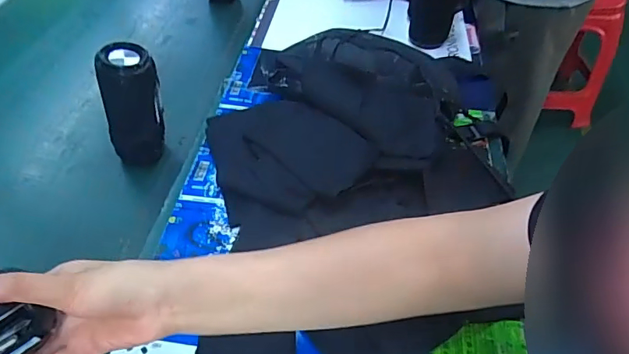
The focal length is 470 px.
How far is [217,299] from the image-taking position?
34.7 centimetres

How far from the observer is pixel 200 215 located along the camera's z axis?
53.1 cm

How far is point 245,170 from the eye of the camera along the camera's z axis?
0.551m

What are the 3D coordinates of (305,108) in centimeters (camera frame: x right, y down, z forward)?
(-1.1, -8.5, 59.6)

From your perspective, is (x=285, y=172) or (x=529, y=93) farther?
(x=529, y=93)

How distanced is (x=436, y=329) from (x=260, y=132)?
0.293m

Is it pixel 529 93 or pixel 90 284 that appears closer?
pixel 90 284

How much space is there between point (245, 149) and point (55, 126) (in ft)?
0.885

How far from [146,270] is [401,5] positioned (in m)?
0.737

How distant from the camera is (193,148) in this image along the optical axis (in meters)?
0.611

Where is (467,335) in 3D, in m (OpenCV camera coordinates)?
(0.139, 0.145, 0.439)

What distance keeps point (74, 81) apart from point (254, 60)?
27.5 cm

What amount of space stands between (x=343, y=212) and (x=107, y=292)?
0.254m

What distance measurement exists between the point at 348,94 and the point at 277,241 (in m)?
0.187

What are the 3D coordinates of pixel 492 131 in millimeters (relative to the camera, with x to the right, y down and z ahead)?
(231, -59, 629)

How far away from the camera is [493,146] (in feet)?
2.017

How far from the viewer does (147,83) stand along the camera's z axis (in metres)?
0.530

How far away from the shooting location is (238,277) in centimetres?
35.3

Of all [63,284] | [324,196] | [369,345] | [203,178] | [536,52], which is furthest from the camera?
[536,52]

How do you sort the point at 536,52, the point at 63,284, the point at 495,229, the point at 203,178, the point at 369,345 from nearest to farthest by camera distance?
the point at 63,284, the point at 495,229, the point at 369,345, the point at 203,178, the point at 536,52

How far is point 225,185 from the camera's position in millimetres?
550

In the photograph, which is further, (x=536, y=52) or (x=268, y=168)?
(x=536, y=52)

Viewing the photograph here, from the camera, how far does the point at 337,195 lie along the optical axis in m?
0.506
